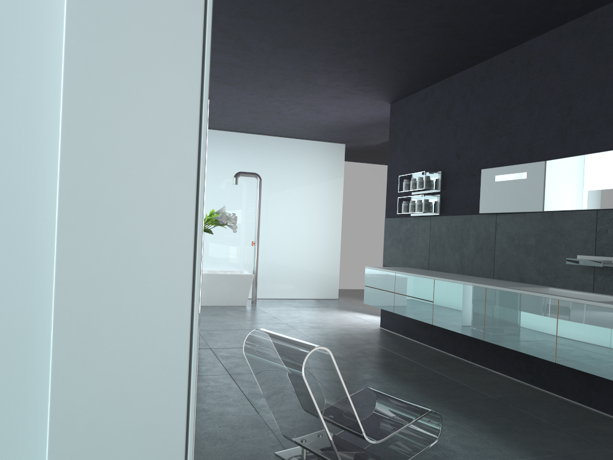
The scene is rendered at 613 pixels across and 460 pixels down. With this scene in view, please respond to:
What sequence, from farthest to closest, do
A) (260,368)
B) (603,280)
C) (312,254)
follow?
(312,254) > (603,280) > (260,368)

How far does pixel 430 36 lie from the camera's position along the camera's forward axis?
5.93 metres

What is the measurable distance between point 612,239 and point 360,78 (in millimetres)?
4163

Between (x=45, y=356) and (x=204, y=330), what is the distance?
679 cm

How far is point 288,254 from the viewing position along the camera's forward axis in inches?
491

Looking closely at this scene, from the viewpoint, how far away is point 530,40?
590 centimetres

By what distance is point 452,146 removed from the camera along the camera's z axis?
7.24 meters

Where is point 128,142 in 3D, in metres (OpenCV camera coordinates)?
(-0.50, -0.28, 1.50)

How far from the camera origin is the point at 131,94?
150 centimetres

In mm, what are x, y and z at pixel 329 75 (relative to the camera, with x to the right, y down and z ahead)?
(328, -2357, 7548)

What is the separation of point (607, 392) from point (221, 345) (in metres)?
4.43

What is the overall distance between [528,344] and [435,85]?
4340 mm

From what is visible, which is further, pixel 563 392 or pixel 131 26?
pixel 563 392

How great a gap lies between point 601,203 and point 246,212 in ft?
27.3

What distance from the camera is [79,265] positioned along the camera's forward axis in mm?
1466

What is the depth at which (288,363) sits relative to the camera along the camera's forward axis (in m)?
3.03

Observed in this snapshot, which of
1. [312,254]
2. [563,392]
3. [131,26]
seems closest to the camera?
[131,26]

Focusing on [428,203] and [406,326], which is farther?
[406,326]

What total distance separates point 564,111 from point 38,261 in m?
5.50

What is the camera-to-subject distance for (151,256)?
5.01ft

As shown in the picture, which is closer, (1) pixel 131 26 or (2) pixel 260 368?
(1) pixel 131 26

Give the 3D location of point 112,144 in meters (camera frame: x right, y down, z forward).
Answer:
(-0.54, -0.27, 1.49)

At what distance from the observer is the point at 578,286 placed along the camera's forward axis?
5.13 meters
